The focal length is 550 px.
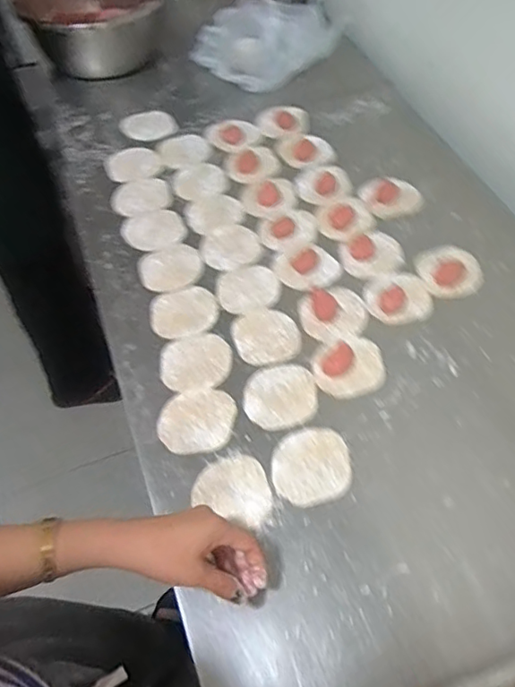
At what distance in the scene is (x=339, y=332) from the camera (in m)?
0.700

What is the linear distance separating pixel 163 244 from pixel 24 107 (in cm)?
83.7

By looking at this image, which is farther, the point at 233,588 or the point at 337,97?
the point at 337,97

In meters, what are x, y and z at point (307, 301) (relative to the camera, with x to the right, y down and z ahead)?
(0.067, -0.056, 0.732)

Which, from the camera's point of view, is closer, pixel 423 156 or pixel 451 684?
pixel 451 684

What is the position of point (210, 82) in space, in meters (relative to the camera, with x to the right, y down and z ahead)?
(-0.088, -0.484, 1.026)

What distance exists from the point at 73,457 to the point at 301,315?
1086 mm

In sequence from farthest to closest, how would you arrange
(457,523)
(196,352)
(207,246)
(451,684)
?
(207,246)
(196,352)
(457,523)
(451,684)

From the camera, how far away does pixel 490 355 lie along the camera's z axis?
2.223 ft

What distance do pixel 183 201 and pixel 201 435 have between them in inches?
15.97

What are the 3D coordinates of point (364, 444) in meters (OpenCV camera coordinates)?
(0.118, 0.112, 0.611)

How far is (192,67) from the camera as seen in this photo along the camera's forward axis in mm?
1048

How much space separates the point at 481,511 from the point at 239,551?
25.1 centimetres

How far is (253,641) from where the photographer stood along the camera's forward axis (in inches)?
19.94

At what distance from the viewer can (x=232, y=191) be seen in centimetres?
88.3

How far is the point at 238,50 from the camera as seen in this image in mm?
1033

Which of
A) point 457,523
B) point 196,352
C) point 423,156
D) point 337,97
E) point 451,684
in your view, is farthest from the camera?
point 337,97

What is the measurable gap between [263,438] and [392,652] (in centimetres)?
24.2

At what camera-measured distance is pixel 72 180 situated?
92.1 cm

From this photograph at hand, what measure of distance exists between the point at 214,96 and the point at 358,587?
867mm

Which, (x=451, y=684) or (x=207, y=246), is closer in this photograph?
(x=451, y=684)

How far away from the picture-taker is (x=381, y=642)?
505mm

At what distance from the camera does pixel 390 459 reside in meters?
0.601
